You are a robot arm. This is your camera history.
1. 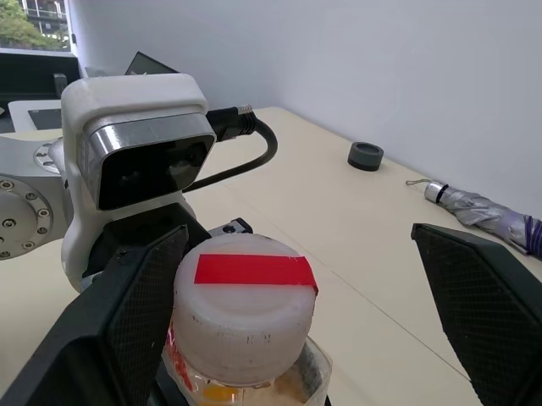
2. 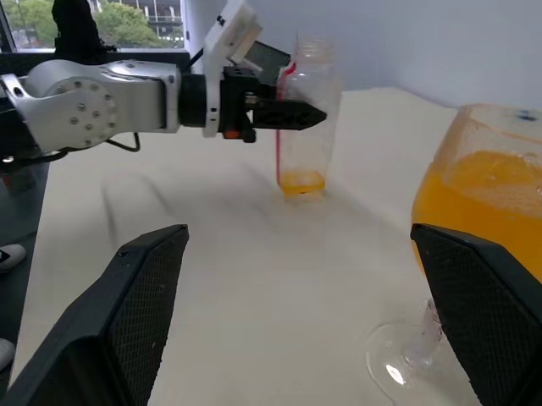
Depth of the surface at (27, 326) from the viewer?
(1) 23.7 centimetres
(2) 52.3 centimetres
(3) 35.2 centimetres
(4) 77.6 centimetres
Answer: (1) 23.7 centimetres
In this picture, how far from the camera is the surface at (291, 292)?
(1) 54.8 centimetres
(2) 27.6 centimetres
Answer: (2) 27.6 centimetres
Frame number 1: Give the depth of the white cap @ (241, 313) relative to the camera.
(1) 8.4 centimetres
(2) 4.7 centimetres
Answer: (1) 8.4 centimetres
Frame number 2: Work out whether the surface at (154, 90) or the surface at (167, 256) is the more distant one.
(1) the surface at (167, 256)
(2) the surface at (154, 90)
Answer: (2) the surface at (154, 90)
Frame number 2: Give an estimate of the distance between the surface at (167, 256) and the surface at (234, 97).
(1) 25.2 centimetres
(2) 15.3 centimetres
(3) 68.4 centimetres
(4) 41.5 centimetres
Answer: (1) 25.2 centimetres
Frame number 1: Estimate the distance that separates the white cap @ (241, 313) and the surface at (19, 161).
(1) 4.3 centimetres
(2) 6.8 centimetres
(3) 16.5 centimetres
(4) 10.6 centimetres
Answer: (3) 16.5 centimetres
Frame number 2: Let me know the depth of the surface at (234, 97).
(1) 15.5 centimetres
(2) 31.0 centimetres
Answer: (2) 31.0 centimetres
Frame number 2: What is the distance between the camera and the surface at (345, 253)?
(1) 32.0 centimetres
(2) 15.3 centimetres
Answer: (1) 32.0 centimetres
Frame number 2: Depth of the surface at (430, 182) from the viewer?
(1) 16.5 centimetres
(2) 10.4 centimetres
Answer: (1) 16.5 centimetres
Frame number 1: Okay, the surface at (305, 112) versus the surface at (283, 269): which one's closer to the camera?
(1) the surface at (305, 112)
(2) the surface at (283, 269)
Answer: (2) the surface at (283, 269)
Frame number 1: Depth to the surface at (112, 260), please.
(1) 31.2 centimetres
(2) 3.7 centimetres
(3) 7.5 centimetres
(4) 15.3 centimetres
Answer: (3) 7.5 centimetres
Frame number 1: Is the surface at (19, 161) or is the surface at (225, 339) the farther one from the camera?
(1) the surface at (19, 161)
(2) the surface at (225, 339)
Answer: (1) the surface at (19, 161)
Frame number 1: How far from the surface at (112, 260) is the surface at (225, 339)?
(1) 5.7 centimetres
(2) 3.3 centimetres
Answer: (2) 3.3 centimetres
